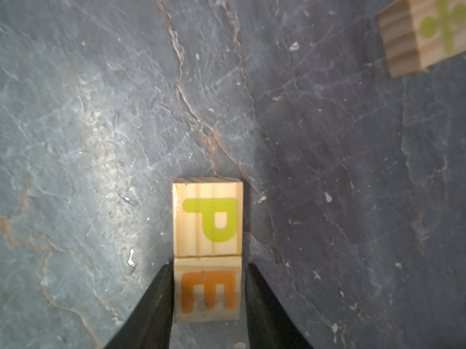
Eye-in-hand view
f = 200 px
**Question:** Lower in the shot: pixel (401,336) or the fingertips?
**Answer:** pixel (401,336)

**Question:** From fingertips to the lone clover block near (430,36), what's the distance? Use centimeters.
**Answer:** 14.1

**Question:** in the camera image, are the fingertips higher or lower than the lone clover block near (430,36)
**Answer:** lower

